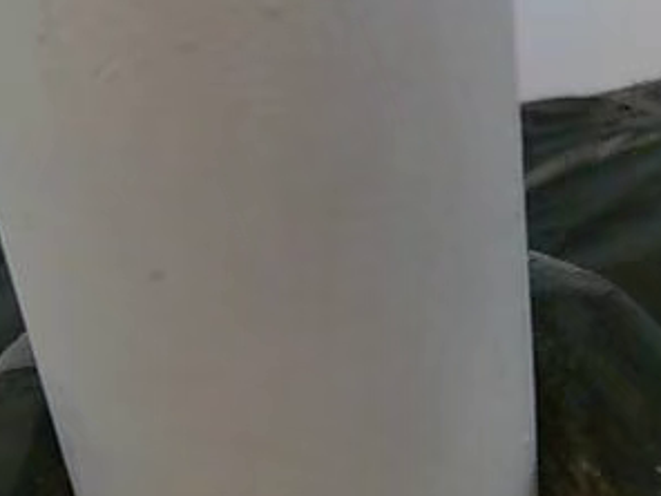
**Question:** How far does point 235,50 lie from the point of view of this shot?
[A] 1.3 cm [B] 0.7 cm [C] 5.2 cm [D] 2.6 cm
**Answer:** [C] 5.2 cm

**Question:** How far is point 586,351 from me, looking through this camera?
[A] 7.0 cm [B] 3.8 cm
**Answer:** [A] 7.0 cm

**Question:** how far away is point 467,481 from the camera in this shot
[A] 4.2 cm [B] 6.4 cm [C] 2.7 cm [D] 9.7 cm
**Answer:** [B] 6.4 cm

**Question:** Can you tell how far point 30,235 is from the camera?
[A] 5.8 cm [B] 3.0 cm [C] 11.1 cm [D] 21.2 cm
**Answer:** [A] 5.8 cm

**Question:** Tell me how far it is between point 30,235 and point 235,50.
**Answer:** 1.9 cm

